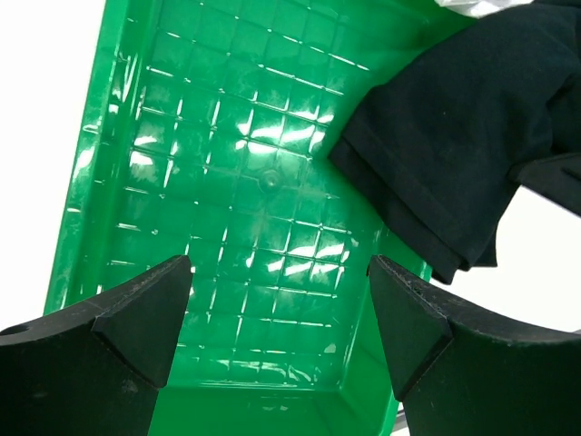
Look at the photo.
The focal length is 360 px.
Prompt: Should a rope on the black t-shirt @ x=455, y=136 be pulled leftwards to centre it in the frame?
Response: yes

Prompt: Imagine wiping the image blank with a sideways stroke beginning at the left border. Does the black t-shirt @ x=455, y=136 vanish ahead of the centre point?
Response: no

